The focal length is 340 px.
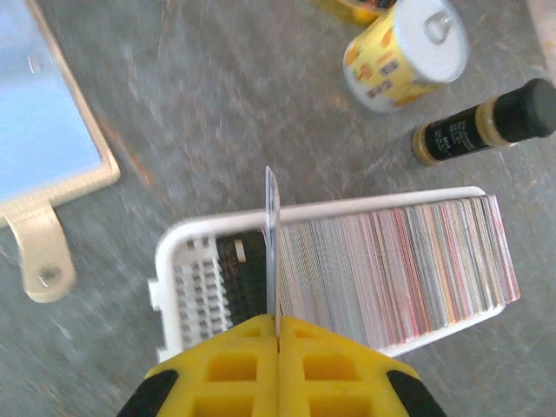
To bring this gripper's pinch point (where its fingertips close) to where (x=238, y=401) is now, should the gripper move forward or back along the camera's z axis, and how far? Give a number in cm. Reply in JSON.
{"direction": "back", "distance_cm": 3.5}

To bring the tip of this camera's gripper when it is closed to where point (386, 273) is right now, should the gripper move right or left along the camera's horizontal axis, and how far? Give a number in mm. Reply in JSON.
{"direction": "right", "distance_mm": 66}

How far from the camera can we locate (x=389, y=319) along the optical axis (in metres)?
0.210

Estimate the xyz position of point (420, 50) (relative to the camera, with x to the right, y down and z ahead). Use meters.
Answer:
(0.102, -0.113, 0.247)

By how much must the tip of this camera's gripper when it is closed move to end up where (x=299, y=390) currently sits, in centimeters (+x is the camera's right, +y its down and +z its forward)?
(0.3, -0.3, -3.5)

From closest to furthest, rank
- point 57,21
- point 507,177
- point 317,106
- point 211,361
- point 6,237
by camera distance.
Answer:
1. point 211,361
2. point 6,237
3. point 57,21
4. point 317,106
5. point 507,177

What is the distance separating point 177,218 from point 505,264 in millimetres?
248

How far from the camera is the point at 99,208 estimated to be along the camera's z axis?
20.3cm

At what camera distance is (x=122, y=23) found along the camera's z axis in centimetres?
22.3

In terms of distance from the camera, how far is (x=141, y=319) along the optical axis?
8.05 inches

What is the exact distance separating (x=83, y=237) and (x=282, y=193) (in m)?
0.133

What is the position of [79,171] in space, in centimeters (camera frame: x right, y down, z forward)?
(-11.6, -2.0, 19.4)

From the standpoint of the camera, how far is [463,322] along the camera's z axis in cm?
25.0

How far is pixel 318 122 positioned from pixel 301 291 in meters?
0.146

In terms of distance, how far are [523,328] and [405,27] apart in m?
0.320

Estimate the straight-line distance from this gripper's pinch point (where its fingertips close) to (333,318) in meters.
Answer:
0.109

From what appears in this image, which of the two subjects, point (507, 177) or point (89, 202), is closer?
point (89, 202)

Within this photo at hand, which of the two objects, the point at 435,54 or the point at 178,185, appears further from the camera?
the point at 435,54

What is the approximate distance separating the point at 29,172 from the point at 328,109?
212mm

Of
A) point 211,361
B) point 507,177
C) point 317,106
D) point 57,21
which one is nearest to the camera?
point 211,361

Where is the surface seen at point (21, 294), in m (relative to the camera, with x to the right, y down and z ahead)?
(-0.141, 0.048, 0.182)

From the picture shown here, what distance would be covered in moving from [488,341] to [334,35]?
12.61 inches

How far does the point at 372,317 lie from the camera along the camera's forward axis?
205 mm

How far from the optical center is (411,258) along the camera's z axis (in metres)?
0.224

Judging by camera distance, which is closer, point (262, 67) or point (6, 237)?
point (6, 237)

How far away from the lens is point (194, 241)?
0.732 ft

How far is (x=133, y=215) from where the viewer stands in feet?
0.691
